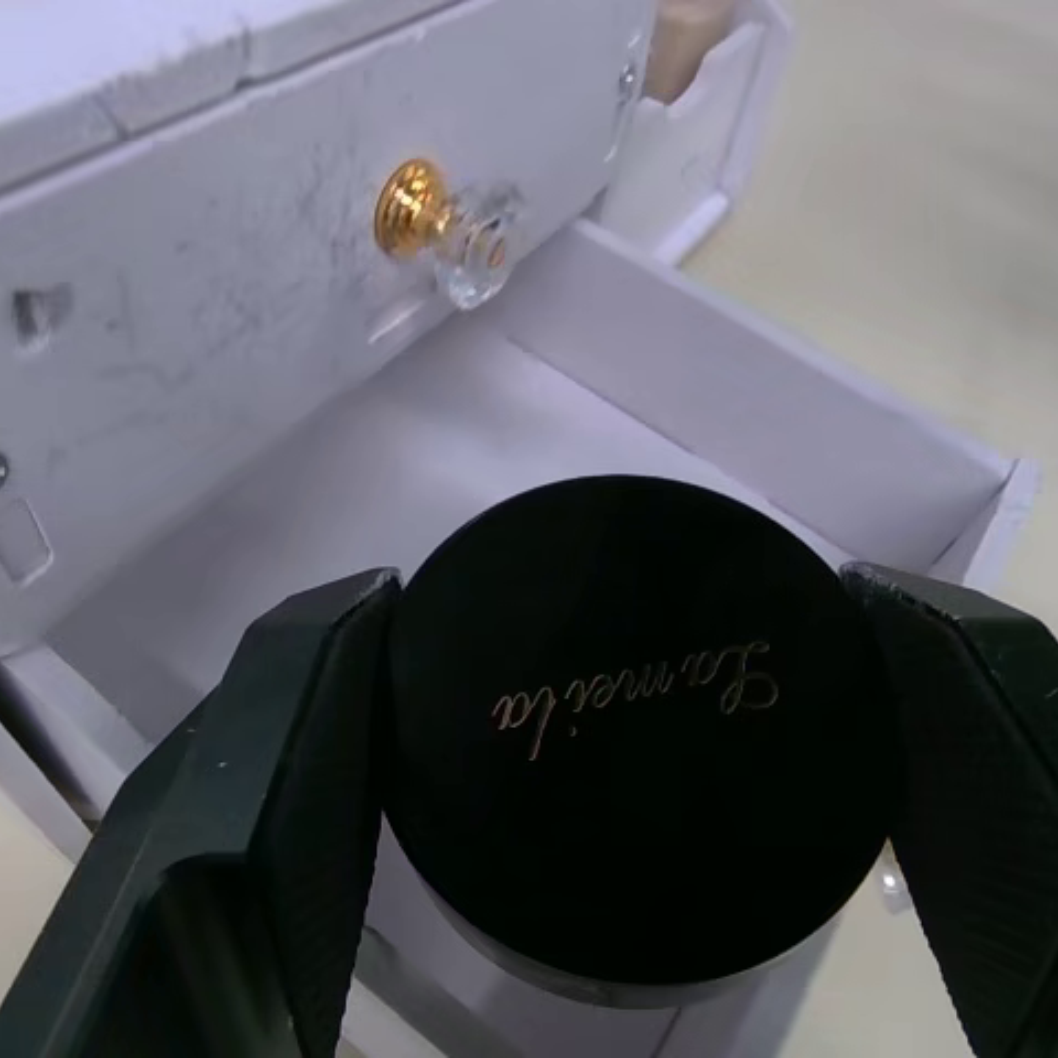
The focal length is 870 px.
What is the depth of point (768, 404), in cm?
19.0
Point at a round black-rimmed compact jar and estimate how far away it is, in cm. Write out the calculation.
Location: (644, 772)
Edge pixels: (389, 741), (893, 741)
Apparent size = 893 - 389 = 504 px
True size: about 4.7 cm
Depth = focal length * true size / apparent size = 870 * 4.7 / 504 = 8.1 cm
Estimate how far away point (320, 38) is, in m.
0.108
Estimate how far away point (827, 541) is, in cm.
19.9
